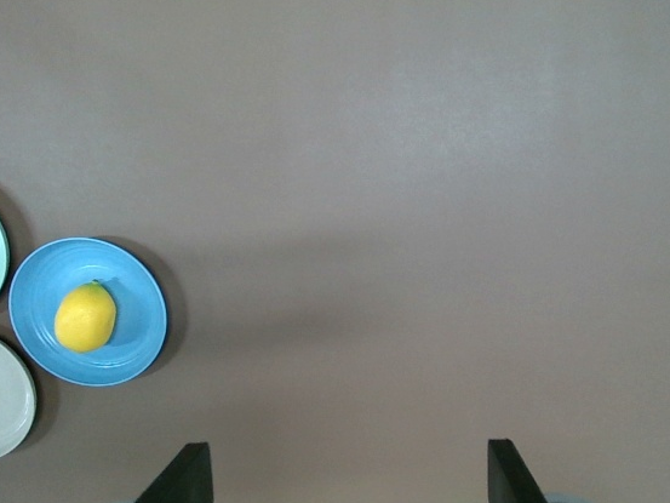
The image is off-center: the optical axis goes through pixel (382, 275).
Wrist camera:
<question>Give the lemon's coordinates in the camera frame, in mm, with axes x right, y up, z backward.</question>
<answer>(-355, -55, -553)</answer>
